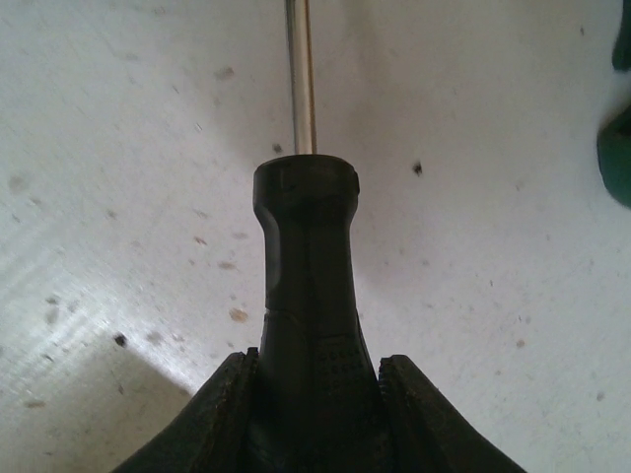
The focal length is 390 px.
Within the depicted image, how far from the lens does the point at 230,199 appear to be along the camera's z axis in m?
0.132

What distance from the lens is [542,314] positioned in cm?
18.1

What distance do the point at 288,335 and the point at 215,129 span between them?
76 millimetres

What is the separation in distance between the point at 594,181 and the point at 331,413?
15.7cm

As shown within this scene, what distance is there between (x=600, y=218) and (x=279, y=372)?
16.7 centimetres

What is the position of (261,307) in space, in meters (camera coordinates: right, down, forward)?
(-0.023, 0.025, 0.146)

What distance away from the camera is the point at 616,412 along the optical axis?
21.6cm

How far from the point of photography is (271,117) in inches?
4.97

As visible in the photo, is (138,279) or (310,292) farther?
(138,279)

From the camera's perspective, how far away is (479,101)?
140 mm

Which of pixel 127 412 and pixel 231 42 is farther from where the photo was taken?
pixel 127 412

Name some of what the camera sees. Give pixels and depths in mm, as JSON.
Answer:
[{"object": "black tool handle", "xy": [308, 256], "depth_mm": 82}]

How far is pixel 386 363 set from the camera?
0.273 feet

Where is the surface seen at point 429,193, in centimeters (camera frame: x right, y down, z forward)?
(4.1, -1.8, 14.8)

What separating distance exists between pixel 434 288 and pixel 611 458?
0.181 m

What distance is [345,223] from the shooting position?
8.8 cm

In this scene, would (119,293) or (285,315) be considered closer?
(285,315)

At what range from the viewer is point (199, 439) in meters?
0.055
